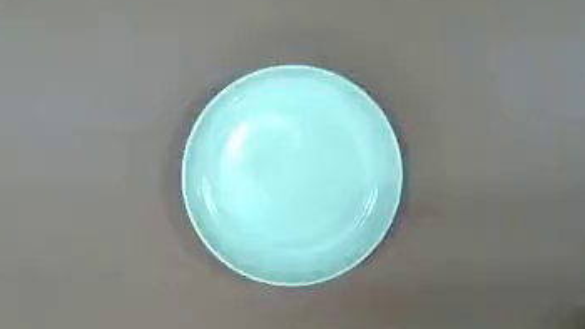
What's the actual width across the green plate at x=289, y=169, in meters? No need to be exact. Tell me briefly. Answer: Width-wise, the green plate at x=289, y=169 comes in at 0.20 m.
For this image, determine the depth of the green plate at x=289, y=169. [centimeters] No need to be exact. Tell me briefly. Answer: In camera coordinates, the green plate at x=289, y=169 has a depth of 60 cm.
